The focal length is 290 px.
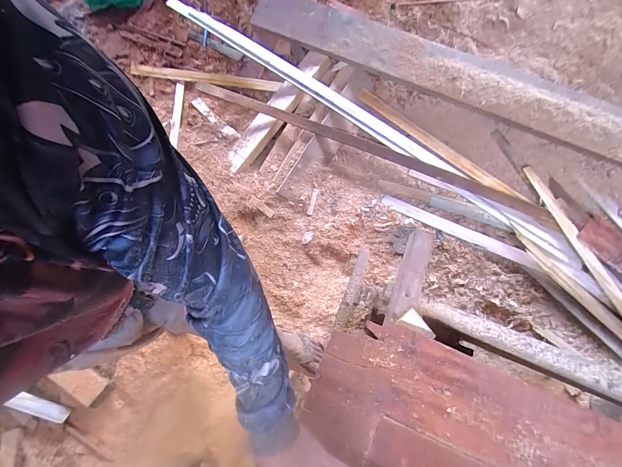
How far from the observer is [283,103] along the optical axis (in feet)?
4.69

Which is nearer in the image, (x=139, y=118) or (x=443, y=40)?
(x=139, y=118)

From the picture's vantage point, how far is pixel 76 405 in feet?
3.33

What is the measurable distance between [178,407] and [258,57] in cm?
157.0

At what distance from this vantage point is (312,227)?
1.28 m

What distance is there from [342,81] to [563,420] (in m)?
1.50

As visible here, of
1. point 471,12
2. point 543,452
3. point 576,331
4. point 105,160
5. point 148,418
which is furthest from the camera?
point 471,12

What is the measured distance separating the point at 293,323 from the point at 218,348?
2.831 feet

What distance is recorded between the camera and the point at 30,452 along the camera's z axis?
0.97m

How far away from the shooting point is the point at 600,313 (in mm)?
1154

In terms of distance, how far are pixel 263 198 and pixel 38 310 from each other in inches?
43.73

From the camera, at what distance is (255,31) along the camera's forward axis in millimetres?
1559

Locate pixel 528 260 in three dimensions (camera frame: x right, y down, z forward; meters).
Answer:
(0.918, 0.115, 1.233)

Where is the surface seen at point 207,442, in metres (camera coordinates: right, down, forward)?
(-0.330, 0.669, 0.934)

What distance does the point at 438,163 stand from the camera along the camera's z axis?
4.319 ft

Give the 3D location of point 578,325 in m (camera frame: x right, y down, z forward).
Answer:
(1.078, 0.369, 1.177)

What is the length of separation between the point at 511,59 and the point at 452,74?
0.30 meters

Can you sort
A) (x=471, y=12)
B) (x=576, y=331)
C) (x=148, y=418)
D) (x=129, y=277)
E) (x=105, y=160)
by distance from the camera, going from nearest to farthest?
(x=105, y=160) → (x=129, y=277) → (x=148, y=418) → (x=576, y=331) → (x=471, y=12)

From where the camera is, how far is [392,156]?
4.360ft

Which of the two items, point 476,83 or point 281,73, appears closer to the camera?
point 476,83

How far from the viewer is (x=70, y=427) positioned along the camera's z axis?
1.01m

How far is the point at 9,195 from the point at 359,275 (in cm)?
66.5
